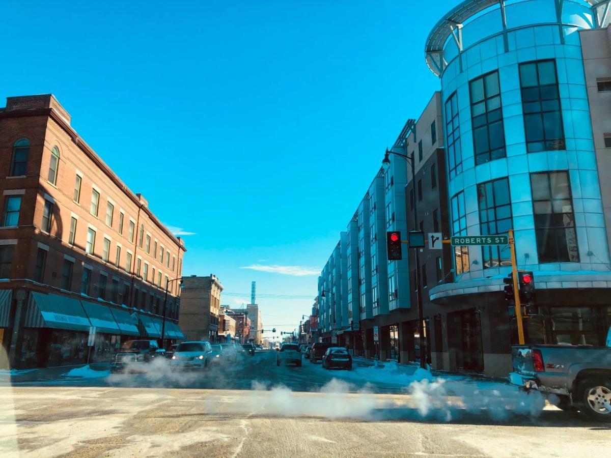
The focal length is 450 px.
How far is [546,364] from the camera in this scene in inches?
376

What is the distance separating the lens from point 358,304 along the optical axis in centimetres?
5859

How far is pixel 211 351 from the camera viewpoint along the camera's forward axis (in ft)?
84.9

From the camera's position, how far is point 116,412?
32.4ft

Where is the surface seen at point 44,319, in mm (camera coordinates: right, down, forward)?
(-15257, 5314, 26594)

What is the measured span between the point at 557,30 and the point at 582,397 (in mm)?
22135

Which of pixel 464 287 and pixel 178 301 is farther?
pixel 178 301

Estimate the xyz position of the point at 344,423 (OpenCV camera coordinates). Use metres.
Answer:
(0.75, 3.75, 8.77)

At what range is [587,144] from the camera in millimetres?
23062

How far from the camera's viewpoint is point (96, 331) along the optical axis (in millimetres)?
33406

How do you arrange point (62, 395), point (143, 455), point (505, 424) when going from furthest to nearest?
point (62, 395) > point (505, 424) > point (143, 455)

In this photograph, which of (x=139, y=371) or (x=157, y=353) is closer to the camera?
(x=139, y=371)

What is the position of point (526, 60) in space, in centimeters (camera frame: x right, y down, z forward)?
(1183, -900, 2433)

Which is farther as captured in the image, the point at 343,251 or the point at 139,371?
the point at 343,251

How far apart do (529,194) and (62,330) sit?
30.0m

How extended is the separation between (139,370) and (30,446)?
19191 mm

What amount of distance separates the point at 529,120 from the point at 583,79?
3.58 metres

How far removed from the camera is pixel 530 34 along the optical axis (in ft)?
80.5

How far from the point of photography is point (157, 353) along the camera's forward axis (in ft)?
99.6

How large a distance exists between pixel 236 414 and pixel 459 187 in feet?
68.8

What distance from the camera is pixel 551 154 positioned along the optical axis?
23.0 metres

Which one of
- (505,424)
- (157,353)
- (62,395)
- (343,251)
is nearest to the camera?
(505,424)

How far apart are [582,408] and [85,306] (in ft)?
109
